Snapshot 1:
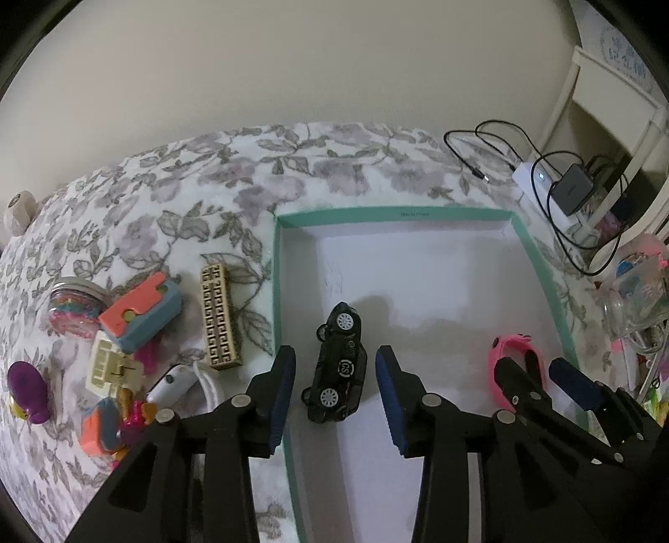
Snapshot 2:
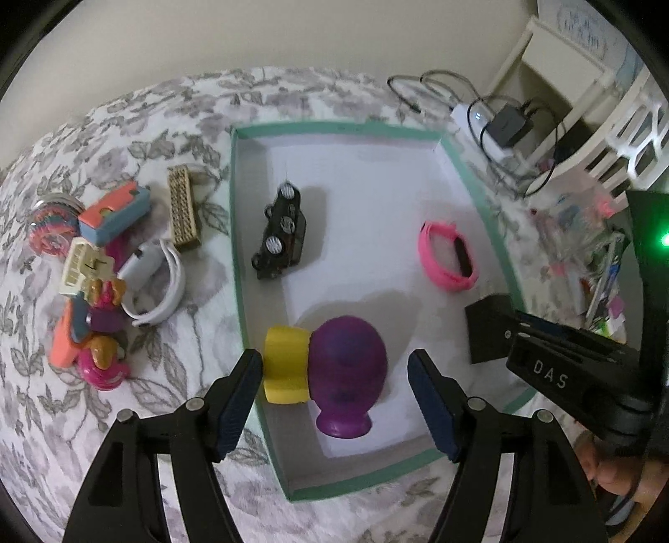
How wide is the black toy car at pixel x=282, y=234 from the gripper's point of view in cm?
about 2.8 cm

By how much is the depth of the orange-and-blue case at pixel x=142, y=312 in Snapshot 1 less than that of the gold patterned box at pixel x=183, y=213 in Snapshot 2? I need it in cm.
2.7 cm

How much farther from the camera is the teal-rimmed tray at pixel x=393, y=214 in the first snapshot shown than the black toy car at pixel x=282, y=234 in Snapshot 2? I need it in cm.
4.1 cm

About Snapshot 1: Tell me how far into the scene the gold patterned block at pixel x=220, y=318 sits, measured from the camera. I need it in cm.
about 16.8 cm

